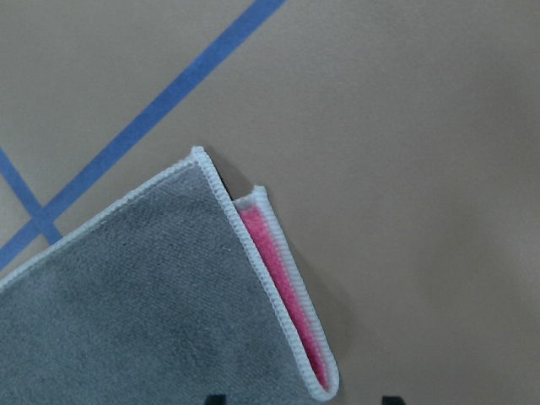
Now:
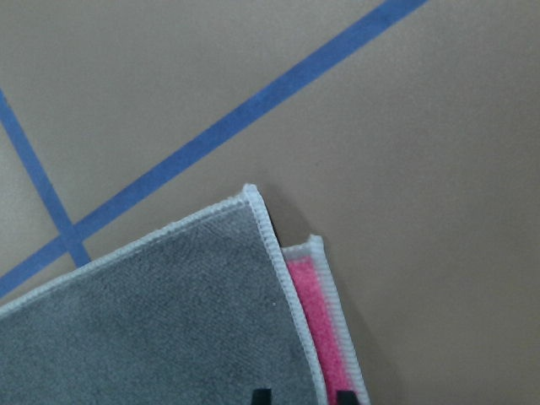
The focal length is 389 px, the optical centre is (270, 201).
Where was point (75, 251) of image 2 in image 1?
[48, 232]
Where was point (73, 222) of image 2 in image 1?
[43, 204]
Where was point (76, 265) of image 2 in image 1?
[49, 243]
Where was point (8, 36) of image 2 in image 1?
out of view
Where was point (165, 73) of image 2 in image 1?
[108, 55]
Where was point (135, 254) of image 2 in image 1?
[101, 225]
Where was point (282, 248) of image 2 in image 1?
[231, 199]
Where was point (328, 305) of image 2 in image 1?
[277, 246]
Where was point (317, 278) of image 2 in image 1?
[264, 224]
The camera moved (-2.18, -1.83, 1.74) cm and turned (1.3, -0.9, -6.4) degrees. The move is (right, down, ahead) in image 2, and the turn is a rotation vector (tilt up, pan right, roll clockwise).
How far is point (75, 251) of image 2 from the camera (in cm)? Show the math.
In image 1: (48, 232)
Lens distortion: small
With the camera's turn undone = (48, 232) rotated by (-1.3, 0.9, 6.4) degrees = (53, 216)
Shift in y = 216 - 251 = -35 px
Pixels from centre = 216 - 201 = 15 px
Depth = (focal length × move down - pixels from centre × move ahead) / shift = (389 × (-1.83) - 15 × 1.74) / (-35) = (-711.87 - 26.1) / (-35) = -737.97 / (-35) = 21.1 cm
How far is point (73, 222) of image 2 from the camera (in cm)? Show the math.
In image 1: (43, 204)
Lens distortion: small
With the camera's turn undone = (43, 204) rotated by (-1.3, 0.9, 6.4) degrees = (52, 188)
Shift in y = 188 - 222 = -34 px
Pixels from centre = 188 - 201 = -13 px
Depth = (focal length × move down - pixels from centre × move ahead) / shift = (389 × (-1.83) - (-13) × 1.74) / (-34) = (-711.87 - (-22.62)) / (-34) = -689.25 / (-34) = 20.3 cm
